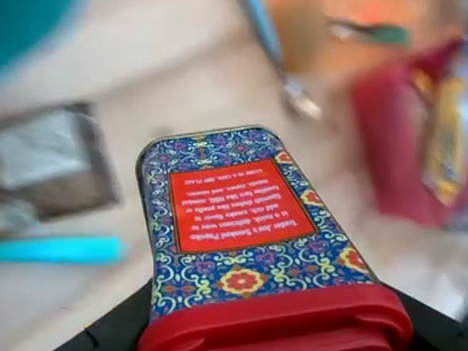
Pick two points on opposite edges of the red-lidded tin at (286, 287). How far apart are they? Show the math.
Real size ~ 4.1 cm
Opposite edges: (154, 287), (389, 287)
Size in pixels = 389 - 154 = 235 px
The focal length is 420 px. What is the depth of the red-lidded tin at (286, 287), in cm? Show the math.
Distance from the camera = focal length * real size / size in pixels = 420 * 4.1 / 235 = 7.3 cm
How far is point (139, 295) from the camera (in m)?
0.092
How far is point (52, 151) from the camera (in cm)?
28.2
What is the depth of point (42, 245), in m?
0.276
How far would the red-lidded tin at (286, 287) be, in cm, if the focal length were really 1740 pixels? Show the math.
Distance from the camera = focal length * real size / size in pixels = 1740 * 4.1 / 235 = 30.4 cm
